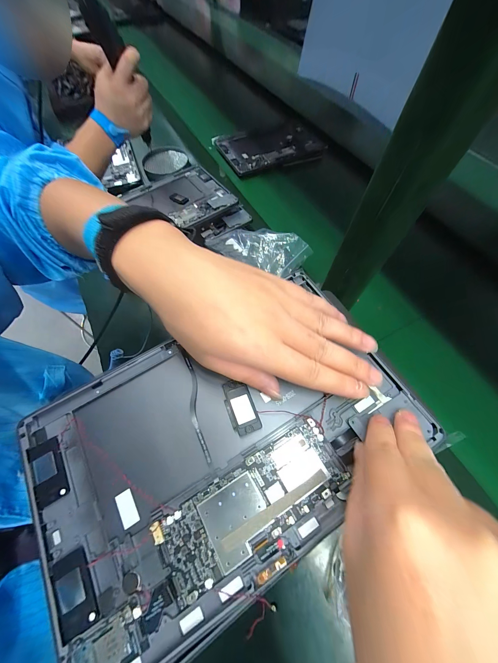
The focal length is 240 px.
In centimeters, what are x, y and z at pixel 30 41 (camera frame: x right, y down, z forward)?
(-59.1, -78.7, 65.2)

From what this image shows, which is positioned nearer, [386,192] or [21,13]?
[386,192]

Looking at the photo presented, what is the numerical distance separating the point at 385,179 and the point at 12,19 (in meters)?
1.03

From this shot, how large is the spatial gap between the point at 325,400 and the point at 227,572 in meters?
0.12

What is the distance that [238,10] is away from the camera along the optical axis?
3.772 feet

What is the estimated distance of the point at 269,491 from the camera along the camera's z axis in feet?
0.51

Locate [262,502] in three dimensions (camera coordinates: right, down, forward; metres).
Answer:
(0.008, 0.108, 0.152)

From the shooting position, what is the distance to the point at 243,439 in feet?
0.57

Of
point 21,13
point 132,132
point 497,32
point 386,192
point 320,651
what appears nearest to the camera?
point 497,32

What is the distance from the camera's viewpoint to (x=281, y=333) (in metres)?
0.15

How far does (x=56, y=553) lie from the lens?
0.483ft

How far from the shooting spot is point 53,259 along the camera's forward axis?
23.7cm

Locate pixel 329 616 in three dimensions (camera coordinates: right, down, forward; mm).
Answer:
(86, 306, 259)

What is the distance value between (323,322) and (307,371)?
38mm

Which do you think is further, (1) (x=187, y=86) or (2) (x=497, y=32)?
(1) (x=187, y=86)

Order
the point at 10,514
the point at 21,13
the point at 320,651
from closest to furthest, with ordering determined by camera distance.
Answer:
the point at 10,514
the point at 320,651
the point at 21,13

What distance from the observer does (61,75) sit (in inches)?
28.08

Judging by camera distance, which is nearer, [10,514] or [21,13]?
[10,514]

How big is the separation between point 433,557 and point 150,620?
152mm

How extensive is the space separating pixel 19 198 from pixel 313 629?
1.628 ft

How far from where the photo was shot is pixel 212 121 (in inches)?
30.22

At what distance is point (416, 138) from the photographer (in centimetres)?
18.0

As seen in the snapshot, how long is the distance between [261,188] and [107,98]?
325mm
